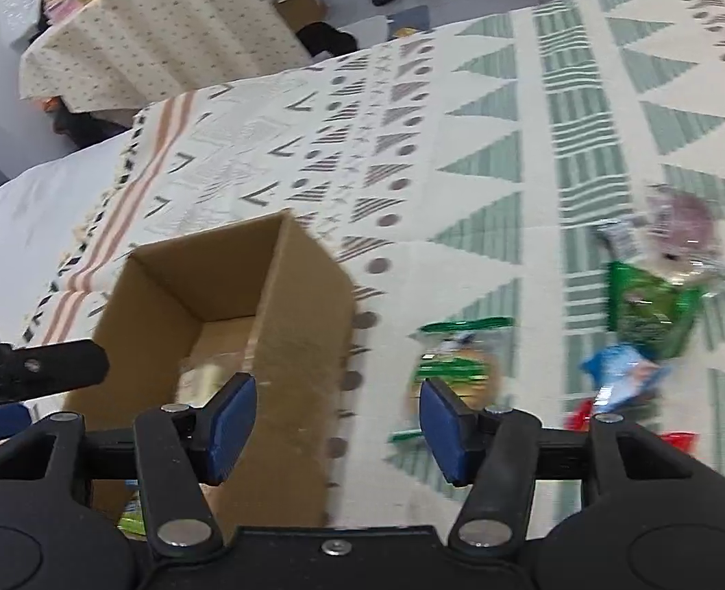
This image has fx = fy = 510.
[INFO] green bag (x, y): (x=652, y=311)
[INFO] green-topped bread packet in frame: Yep.
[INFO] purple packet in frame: Yep.
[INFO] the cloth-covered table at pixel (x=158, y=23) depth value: 0.76 m.
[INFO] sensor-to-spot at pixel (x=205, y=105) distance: 0.74 m.
